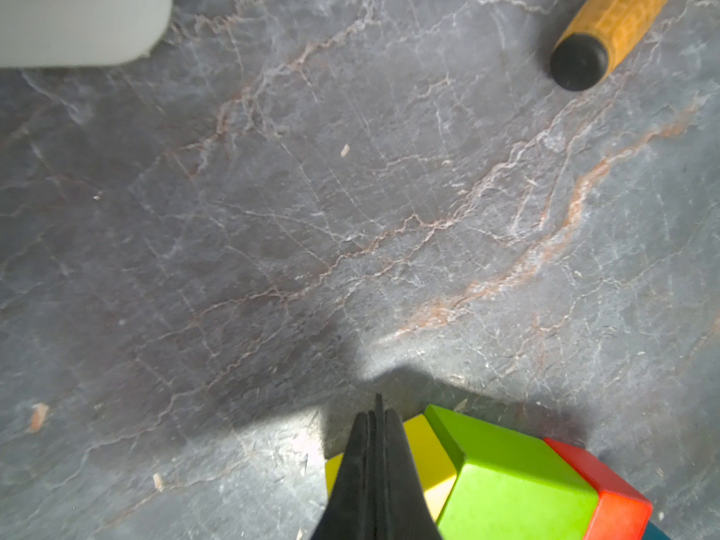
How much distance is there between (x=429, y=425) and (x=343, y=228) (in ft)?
0.245

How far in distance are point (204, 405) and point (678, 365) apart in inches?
8.52

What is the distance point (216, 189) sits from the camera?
0.096 m

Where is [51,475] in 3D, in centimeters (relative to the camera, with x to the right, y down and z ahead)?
(-9.3, 5.8, 9.8)

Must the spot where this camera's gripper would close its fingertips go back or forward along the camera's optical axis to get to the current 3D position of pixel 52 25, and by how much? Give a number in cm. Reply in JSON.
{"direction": "back", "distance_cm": 2.0}

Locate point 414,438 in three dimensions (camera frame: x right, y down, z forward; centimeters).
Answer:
(2.0, 5.7, 10.9)

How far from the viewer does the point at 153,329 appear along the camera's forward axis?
97 millimetres

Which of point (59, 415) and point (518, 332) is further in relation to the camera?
point (518, 332)

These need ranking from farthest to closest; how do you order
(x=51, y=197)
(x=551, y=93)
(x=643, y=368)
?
(x=643, y=368) → (x=551, y=93) → (x=51, y=197)

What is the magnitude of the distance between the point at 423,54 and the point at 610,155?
0.296 ft

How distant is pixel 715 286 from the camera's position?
0.474 feet

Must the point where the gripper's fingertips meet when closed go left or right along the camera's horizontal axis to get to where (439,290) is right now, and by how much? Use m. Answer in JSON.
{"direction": "right", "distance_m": 0.027}

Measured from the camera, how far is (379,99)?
10.1 centimetres

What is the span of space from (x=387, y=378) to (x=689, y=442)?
17.6 centimetres

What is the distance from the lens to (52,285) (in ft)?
0.298

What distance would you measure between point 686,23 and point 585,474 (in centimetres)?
18.2

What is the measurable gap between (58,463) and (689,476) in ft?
0.924

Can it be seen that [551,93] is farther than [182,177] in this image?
Yes

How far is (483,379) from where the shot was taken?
12.4cm

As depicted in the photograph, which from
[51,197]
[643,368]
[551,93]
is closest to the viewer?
[51,197]

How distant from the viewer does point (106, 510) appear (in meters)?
0.102

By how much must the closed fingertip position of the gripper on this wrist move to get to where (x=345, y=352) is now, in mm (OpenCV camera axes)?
(-9, -20, 14)

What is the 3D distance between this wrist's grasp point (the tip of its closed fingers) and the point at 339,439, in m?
0.024

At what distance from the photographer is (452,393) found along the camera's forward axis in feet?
0.399

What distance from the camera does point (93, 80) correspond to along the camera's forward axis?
8.6 cm

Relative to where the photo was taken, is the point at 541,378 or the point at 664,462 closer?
the point at 541,378

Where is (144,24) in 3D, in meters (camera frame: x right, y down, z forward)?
(-0.055, -0.059, 0.078)
